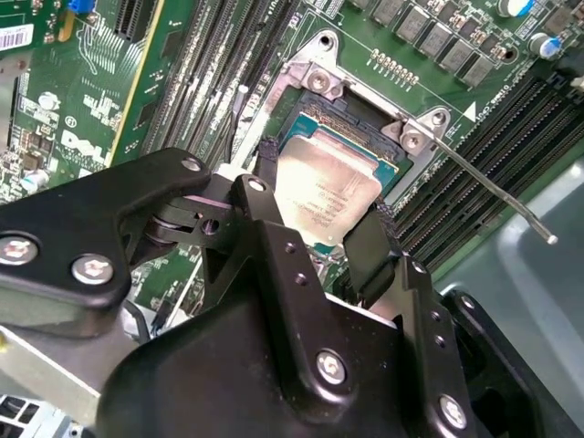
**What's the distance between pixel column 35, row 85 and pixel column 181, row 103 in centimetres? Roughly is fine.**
Estimated: 7cm.

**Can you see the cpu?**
Yep.

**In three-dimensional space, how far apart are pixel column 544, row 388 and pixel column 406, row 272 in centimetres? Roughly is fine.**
roughly 4cm

